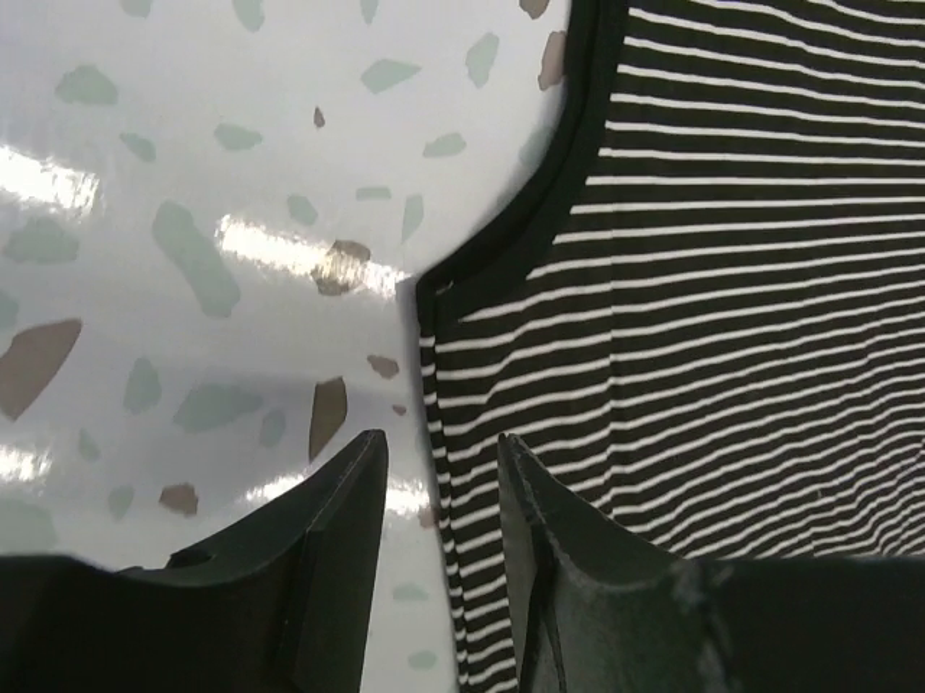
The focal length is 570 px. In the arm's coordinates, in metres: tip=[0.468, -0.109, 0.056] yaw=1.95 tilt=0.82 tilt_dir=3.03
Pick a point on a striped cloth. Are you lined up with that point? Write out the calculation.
Striped cloth: at (701, 342)
Where the gripper would land if it went straight down: (391, 411)
Error right in the picture: about 0.141 m
Error up in the picture: about 0.015 m
Picture right, in the arm's axes = (cos(yaw), sin(yaw)) = (cos(1.95), sin(1.95)) = (-0.370, 0.929)
Picture up, in the arm's axes = (-sin(yaw), cos(yaw)) = (-0.929, -0.370)
Move = error right * picture right + error up * picture up = 0.141 * (-0.370, 0.929) + 0.015 * (-0.929, -0.370) = (-0.066, 0.125) m
Goal = tip + move = (0.468, -0.109) + (-0.066, 0.125) = (0.402, 0.016) m
Distance to move = sqrt((-0.066)^2 + 0.125^2) = 0.141 m
Lined up (within 0.02 m)? 0.141 >= 0.02, so no
